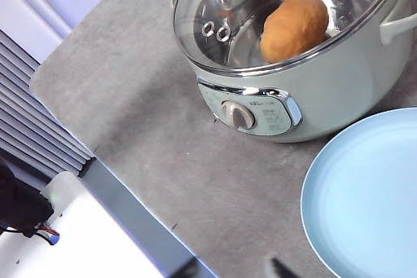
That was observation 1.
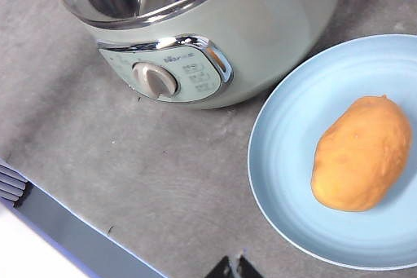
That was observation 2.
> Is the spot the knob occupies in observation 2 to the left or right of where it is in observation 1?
left
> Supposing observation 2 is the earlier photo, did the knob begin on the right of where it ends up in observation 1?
no
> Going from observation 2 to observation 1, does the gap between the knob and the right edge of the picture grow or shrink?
shrink
